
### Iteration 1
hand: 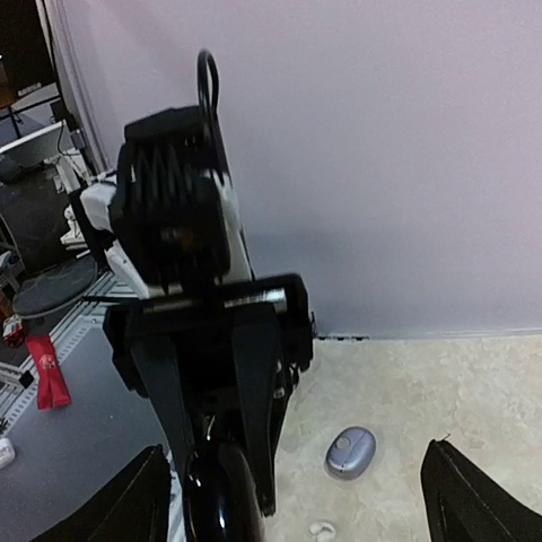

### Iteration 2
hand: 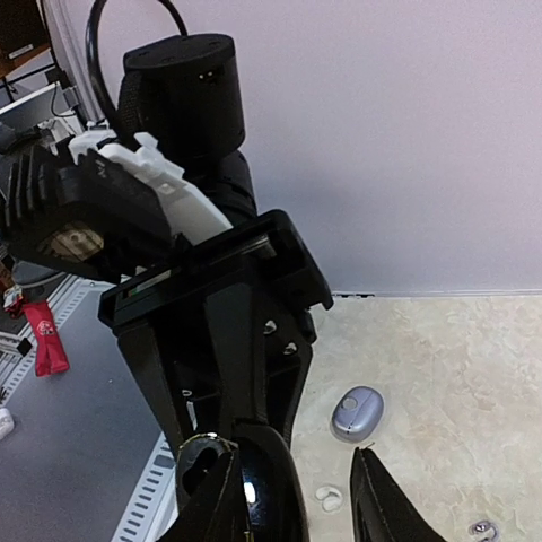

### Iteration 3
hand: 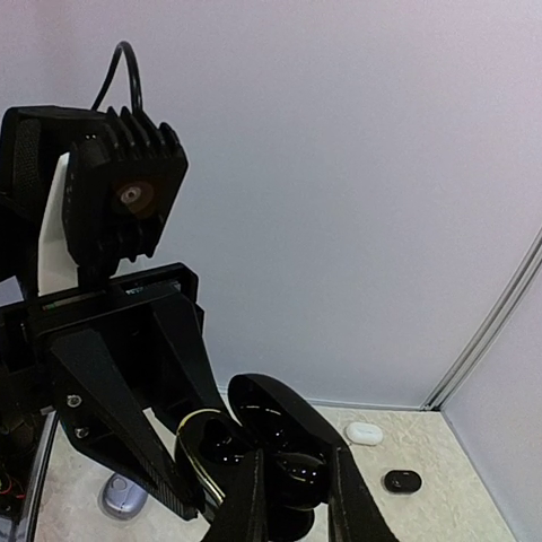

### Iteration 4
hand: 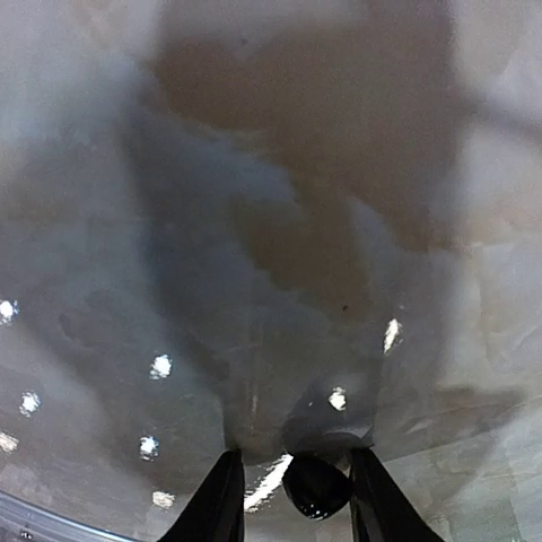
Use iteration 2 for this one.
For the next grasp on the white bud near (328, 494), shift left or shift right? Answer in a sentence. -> In the photo, the white bud near (328, 494) is found to the right of the gripper.
